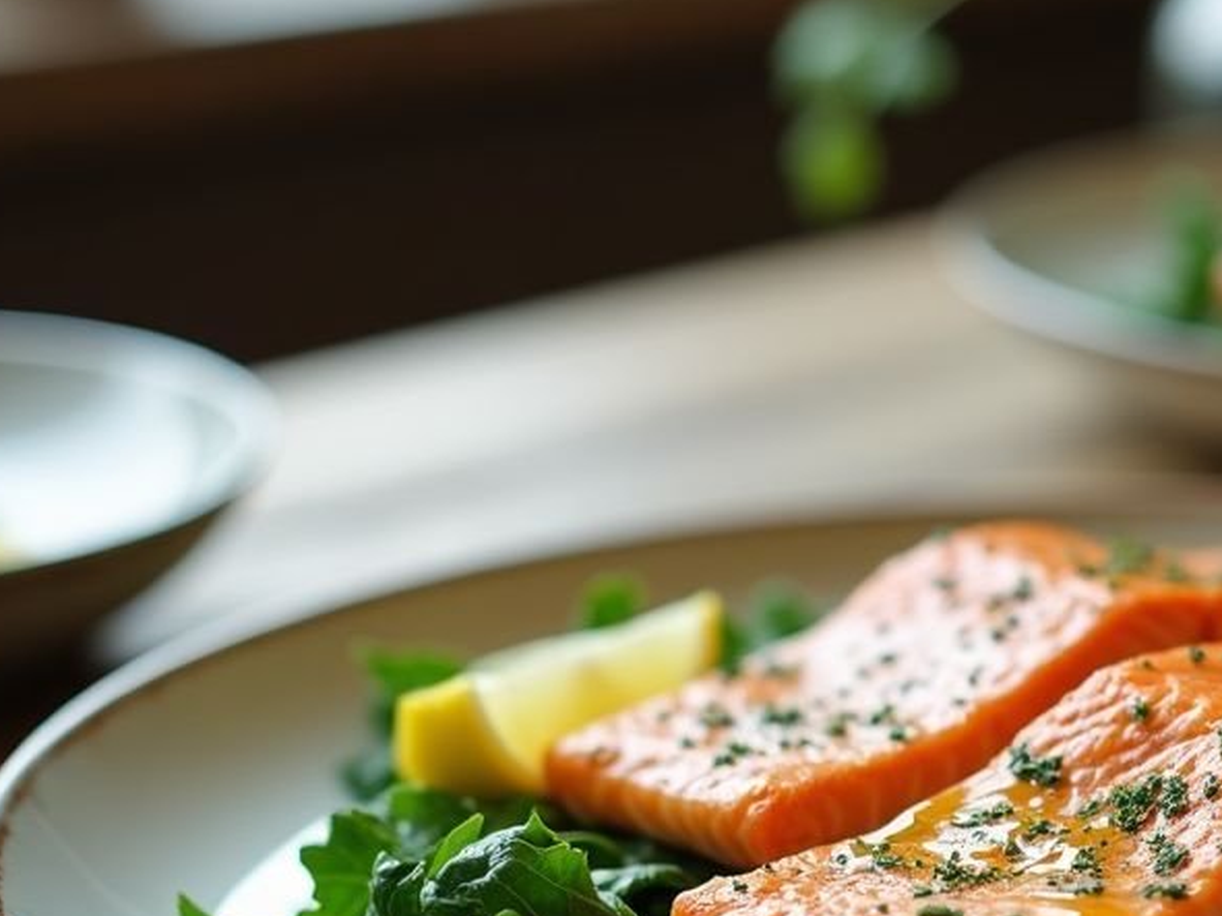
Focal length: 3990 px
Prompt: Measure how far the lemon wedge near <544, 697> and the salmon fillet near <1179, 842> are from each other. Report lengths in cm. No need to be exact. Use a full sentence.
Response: The segment joining the lemon wedge near <544, 697> and the salmon fillet near <1179, 842> has a length of 12 centimeters.

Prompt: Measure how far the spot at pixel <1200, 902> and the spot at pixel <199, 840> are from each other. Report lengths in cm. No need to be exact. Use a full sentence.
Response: The segment joining the spot at pixel <1200, 902> and the spot at pixel <199, 840> has a length of 14 centimeters.

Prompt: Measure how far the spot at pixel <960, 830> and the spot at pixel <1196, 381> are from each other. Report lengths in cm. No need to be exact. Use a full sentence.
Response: The segment joining the spot at pixel <960, 830> and the spot at pixel <1196, 381> has a length of 24 centimeters.

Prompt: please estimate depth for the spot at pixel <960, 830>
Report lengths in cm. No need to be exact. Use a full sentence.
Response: The spot at pixel <960, 830> has a depth from the camera of 49 centimeters.

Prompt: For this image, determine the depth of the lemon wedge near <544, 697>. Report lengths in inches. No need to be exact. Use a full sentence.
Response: The estimated depth of the lemon wedge near <544, 697> from the camera is 21 inches.

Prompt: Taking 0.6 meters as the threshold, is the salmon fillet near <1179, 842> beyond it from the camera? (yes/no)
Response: No

